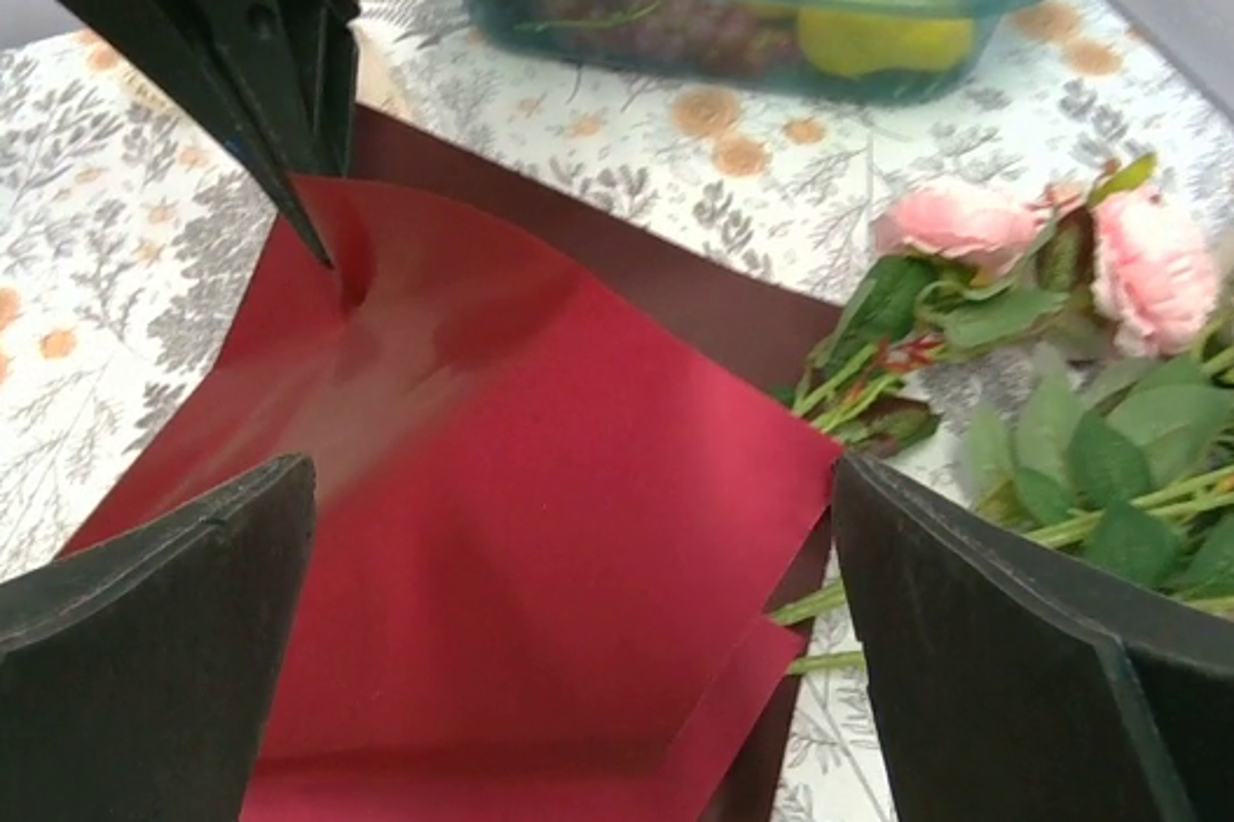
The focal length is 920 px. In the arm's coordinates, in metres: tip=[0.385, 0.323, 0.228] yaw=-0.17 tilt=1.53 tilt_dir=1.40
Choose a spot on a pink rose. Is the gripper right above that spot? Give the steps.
Pink rose: at (1157, 284)
Going straight down, the gripper lands at: (648, 779)
Offset right in the picture ~ 0.202 m
Offset up in the picture ~ 0.153 m
Picture right, in the arm's axes = (cos(yaw), sin(yaw)) = (cos(-0.17), sin(-0.17)) = (0.986, -0.169)
Picture up, in the arm's axes = (-sin(yaw), cos(yaw)) = (0.169, 0.986)
Move = offset right * picture right + offset up * picture up = 0.202 * (0.986, -0.169) + 0.153 * (0.169, 0.986) = (0.225, 0.117) m
Goal = tip + move = (0.385, 0.323) + (0.225, 0.117) = (0.610, 0.440) m
Length of the move = sqrt(0.225**2 + 0.117**2) = 0.254 m
Lined up (within 0.02 m)? 0.254 >= 0.02, so no
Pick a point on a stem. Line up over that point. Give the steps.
Stem: at (830, 661)
Going straight down, the gripper lands at: (648, 779)
Offset right in the picture ~ 0.067 m
Offset up in the picture ~ 0.037 m
Picture right, in the arm's axes = (cos(yaw), sin(yaw)) = (cos(-0.17), sin(-0.17)) = (0.986, -0.169)
Picture up, in the arm's axes = (-sin(yaw), cos(yaw)) = (0.169, 0.986)
Move = offset right * picture right + offset up * picture up = 0.067 * (0.986, -0.169) + 0.037 * (0.169, 0.986) = (0.072, 0.025) m
Goal = tip + move = (0.385, 0.323) + (0.072, 0.025) = (0.457, 0.348) m
Length of the move = sqrt(0.072**2 + 0.025**2) = 0.076 m
Lined up to begin with (within 0.02 m)? 0.076 >= 0.02, so no
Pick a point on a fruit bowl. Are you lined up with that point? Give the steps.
Fruit bowl: at (663, 17)
Going straight down, the gripper lands at: (648, 779)
Offset right in the picture ~ 0.029 m
Offset up in the picture ~ 0.364 m
Picture right, in the arm's axes = (cos(yaw), sin(yaw)) = (cos(-0.17), sin(-0.17)) = (0.986, -0.169)
Picture up, in the arm's axes = (-sin(yaw), cos(yaw)) = (0.169, 0.986)
Move = offset right * picture right + offset up * picture up = 0.029 * (0.986, -0.169) + 0.364 * (0.169, 0.986) = (0.090, 0.354) m
Goal = tip + move = (0.385, 0.323) + (0.090, 0.354) = (0.475, 0.677) m
Length of the move = sqrt(0.090**2 + 0.354**2) = 0.365 m
Lined up (within 0.02 m)? 0.365 >= 0.02, so no
